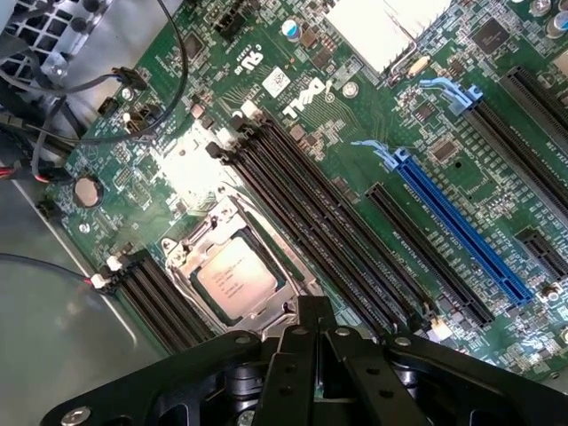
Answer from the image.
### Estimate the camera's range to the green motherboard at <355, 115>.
I'd estimate 0.184 m.

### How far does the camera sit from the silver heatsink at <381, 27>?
Around 0.164 m.

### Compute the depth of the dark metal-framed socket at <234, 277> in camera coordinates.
Maybe 0.212 m.

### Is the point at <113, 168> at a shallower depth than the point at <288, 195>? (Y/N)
N.

